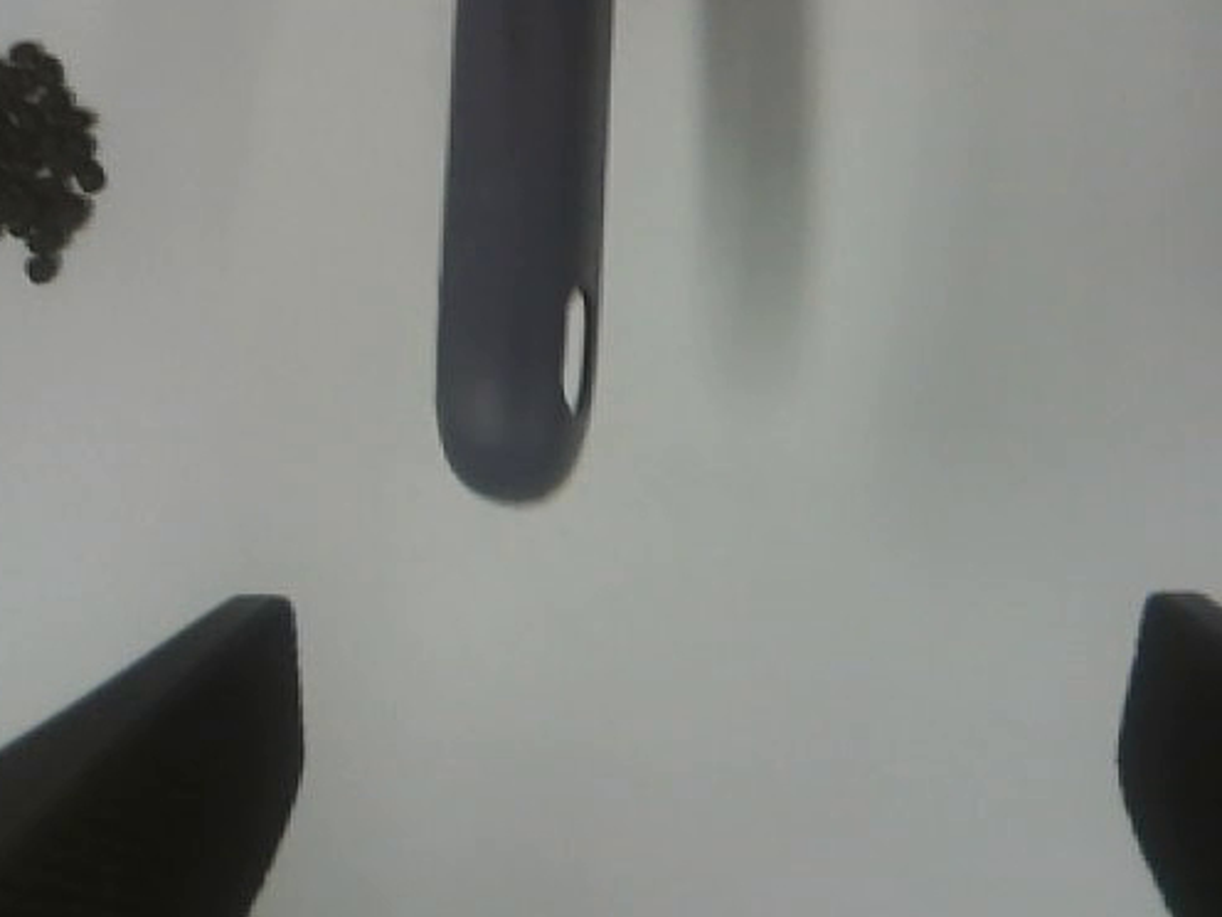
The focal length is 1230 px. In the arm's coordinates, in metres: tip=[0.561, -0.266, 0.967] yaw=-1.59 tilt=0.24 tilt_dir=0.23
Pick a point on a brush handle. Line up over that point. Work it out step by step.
Brush handle: at (528, 237)
Spot straight below the gripper: (742, 367)
Error right in the image ≈ -0.036 m
Error up in the image ≈ 0.040 m
Image right, in the arm's axes = (cos(yaw), sin(yaw)) = (cos(-1.59), sin(-1.59)) = (-0.019, -1.000)
Image up, in the arm's axes = (-sin(yaw), cos(yaw)) = (1.000, -0.019)
Move = error right × image right + error up × image up = -0.036 × (-0.019, -1.000) + 0.040 × (1.000, -0.019) = (0.041, 0.035) m
Target = tip + move = (0.561, -0.266) + (0.041, 0.035) = (0.602, -0.231) m
Distance to move = √(0.041² + 0.035²) = 0.054 m
Lined up to begin with (within 0.02 m)? 0.054 ≥ 0.02, so no
